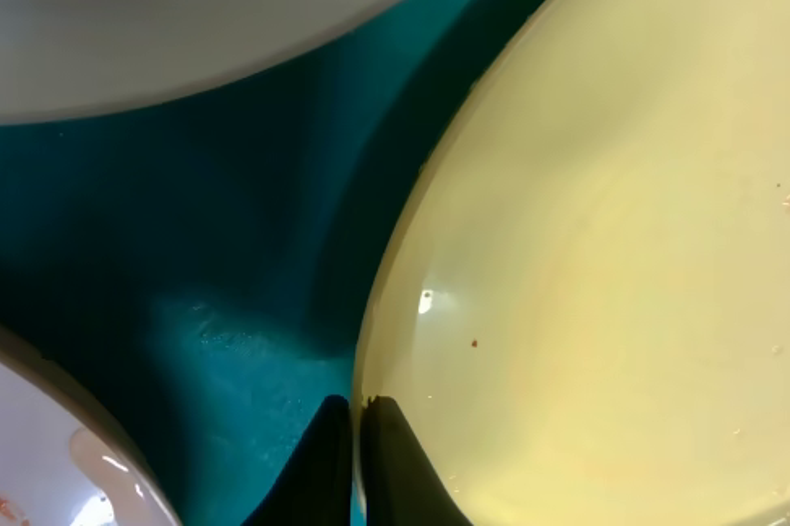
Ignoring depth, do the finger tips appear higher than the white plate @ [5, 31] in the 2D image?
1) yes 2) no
2)
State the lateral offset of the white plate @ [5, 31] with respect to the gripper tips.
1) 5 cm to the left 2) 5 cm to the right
1)
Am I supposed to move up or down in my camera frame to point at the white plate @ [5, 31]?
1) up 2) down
1)
